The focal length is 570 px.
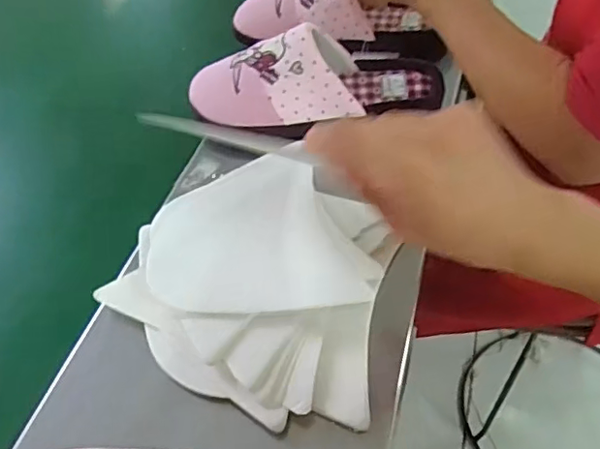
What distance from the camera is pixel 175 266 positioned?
439 mm

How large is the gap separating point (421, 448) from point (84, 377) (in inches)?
29.98

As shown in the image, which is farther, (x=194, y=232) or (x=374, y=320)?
(x=194, y=232)

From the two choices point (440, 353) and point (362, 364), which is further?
point (440, 353)

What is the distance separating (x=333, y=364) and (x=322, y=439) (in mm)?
49

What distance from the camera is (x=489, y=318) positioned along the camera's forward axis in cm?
65.6

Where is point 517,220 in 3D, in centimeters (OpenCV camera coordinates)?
(11.8, -0.2, 30.9)

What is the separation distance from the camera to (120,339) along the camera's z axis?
430 millimetres

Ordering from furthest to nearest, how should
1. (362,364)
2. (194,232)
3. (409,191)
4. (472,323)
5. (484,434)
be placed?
(484,434) > (472,323) > (194,232) > (362,364) > (409,191)

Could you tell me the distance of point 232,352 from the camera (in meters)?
0.394

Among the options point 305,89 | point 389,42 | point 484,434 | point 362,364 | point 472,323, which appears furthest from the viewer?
point 484,434

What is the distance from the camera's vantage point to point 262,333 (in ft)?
1.334

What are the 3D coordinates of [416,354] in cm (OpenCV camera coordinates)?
(22.4, 25.1, 109.7)

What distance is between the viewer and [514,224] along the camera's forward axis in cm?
30.9

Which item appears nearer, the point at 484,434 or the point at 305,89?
the point at 305,89

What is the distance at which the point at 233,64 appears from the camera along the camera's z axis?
561 mm

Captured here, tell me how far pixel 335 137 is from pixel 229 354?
17.5 cm

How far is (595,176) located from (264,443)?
32.8cm

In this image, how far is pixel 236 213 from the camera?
0.465m

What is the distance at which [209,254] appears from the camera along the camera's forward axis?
44.3 cm

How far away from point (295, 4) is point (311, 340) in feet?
1.300

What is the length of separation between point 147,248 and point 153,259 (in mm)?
20

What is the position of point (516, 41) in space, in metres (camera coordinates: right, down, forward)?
(0.174, -0.148, 0.460)
